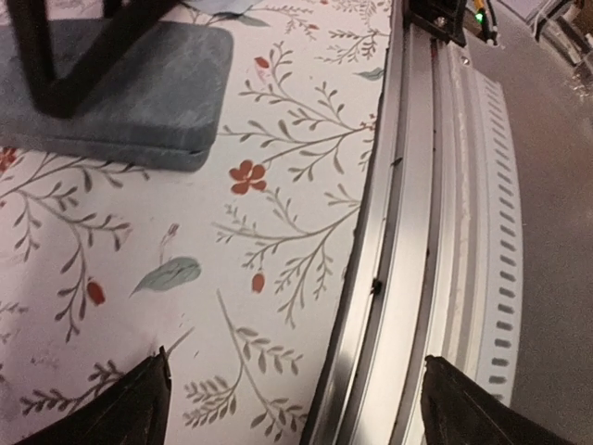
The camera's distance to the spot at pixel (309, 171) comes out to 157 mm.
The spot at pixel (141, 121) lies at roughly 108 mm from the camera.
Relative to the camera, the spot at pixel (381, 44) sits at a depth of 215 mm.
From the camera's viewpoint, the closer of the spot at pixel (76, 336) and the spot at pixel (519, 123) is the spot at pixel (76, 336).
